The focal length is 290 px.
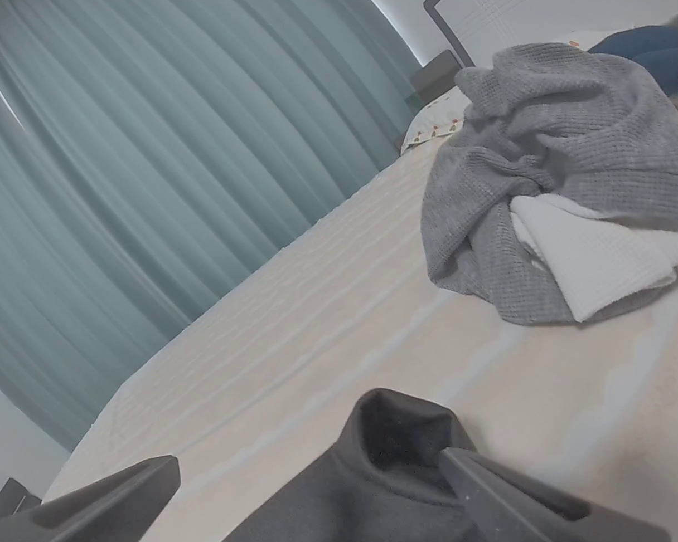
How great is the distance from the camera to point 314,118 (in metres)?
1.239

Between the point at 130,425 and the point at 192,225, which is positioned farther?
the point at 192,225

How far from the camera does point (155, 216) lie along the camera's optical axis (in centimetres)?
118.6

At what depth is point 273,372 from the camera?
0.990 ft

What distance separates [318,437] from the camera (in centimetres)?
18.2

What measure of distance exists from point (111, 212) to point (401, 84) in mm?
1533

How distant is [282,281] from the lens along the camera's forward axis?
625 mm

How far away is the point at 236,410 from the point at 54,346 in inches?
72.46

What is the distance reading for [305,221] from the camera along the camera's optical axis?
1337 mm

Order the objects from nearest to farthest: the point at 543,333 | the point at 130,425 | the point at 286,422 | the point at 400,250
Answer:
the point at 543,333 < the point at 286,422 < the point at 400,250 < the point at 130,425

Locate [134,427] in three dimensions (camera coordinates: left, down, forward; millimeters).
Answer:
(410, 307, 437)

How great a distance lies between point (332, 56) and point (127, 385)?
171.0 centimetres

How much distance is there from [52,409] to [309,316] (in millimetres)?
2281

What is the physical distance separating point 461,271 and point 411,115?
143.9 cm

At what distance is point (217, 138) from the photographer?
1168 mm

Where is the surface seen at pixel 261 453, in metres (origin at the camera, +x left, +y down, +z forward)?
(0.060, 0.146, 0.197)

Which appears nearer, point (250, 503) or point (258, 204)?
point (250, 503)

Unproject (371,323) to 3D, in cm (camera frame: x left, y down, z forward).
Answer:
(-3.1, 4.9, 27.0)

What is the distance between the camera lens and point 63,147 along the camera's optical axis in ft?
3.254

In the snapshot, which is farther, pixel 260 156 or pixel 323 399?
pixel 260 156

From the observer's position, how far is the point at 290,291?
0.521 metres

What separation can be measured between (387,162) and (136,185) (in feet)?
3.909

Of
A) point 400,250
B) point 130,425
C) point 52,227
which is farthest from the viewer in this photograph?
point 52,227
